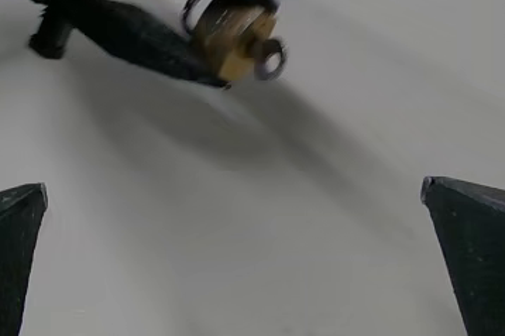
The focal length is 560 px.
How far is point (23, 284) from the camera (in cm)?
9.1
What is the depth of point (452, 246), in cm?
9.3
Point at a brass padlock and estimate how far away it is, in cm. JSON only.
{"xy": [232, 34], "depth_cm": 16.5}
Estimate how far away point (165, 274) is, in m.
0.184
